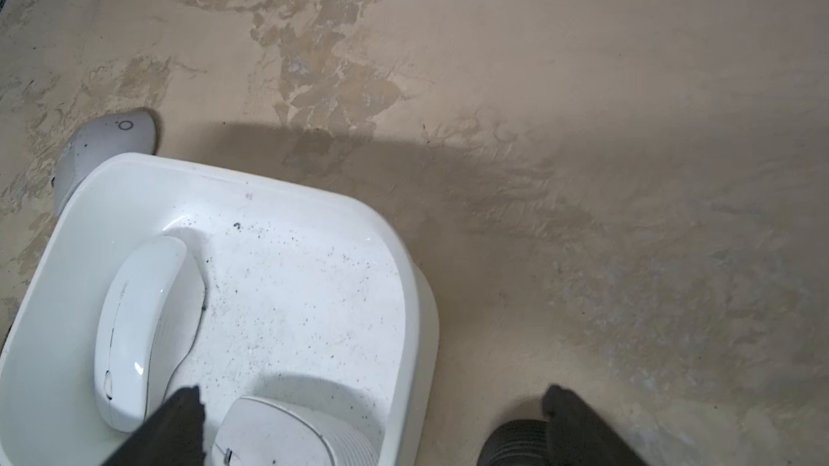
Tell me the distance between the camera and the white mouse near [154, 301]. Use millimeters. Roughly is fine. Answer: Roughly 267 mm from the viewpoint.
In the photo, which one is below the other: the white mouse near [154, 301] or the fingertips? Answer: The fingertips appear below the white mouse near [154, 301] in the photo.
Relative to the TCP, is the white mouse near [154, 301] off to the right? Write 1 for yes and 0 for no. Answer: 0
